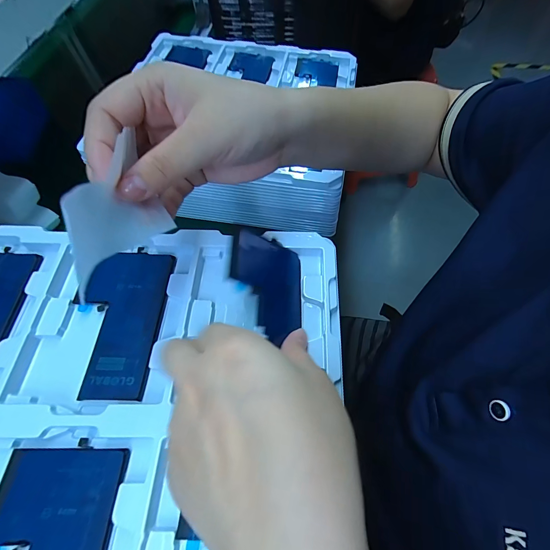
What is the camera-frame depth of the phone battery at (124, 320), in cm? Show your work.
Edges: (136, 252), (104, 400)
Real span parallel to the image plane ≈ 10.9 cm
Span in the image = √((136 − 104)² + (400 − 252)²) = 151 px
Focal length ≈ 300 px
Distance from the camera = focal length × real span ÷ span in the image = 300 × 10.9 ÷ 151 = 21.7 cm
